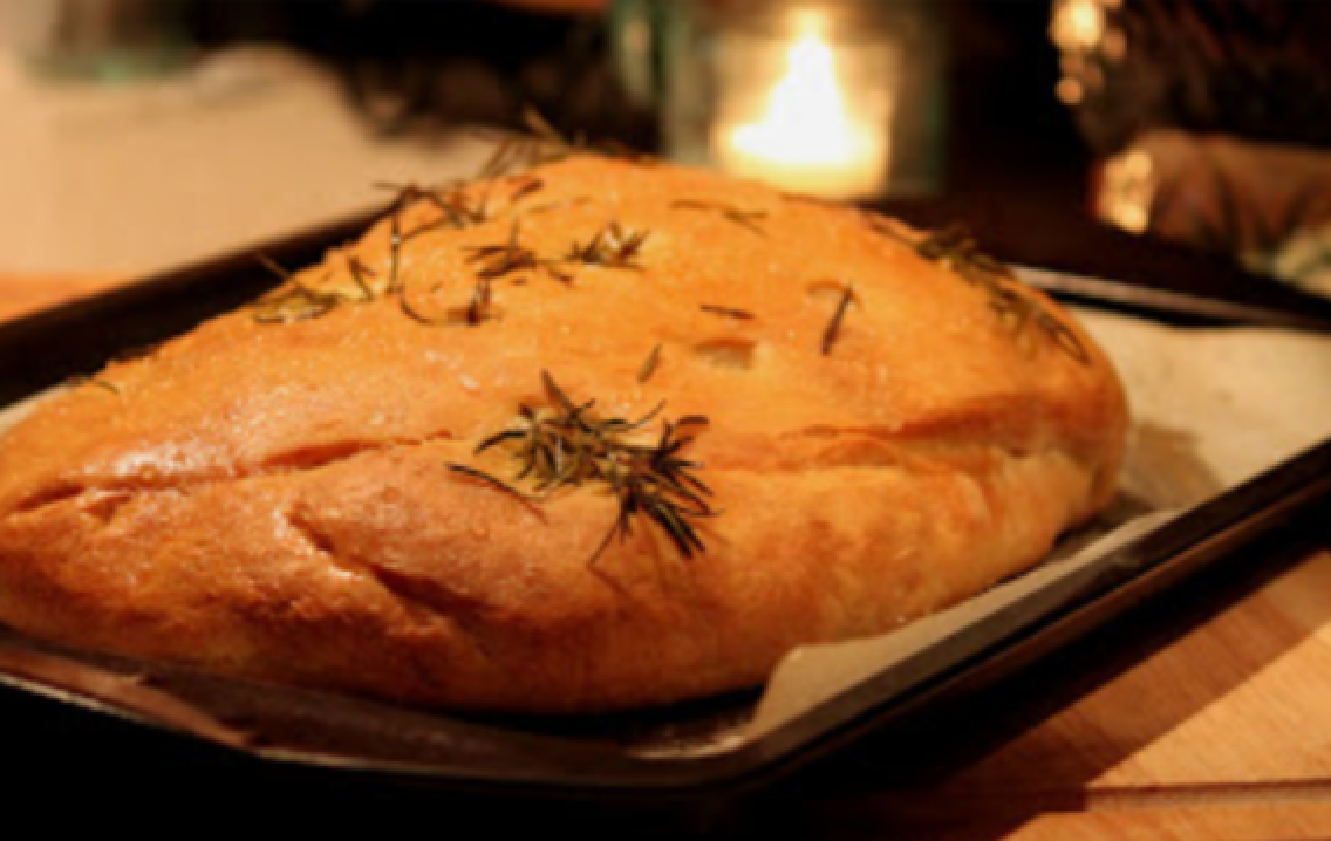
**What is the true length of the candle flame @ (802, 108), not its size in pixels? (in mm)**
That's around 45 mm.

**How wide is the candle @ (807, 111), for grasping purposes? (in mm)**
It's about 52 mm across.

**Looking at the picture, what's the actual width of the rosemary sprig @ (610, 465)? (in mm)**
I'd estimate 34 mm.

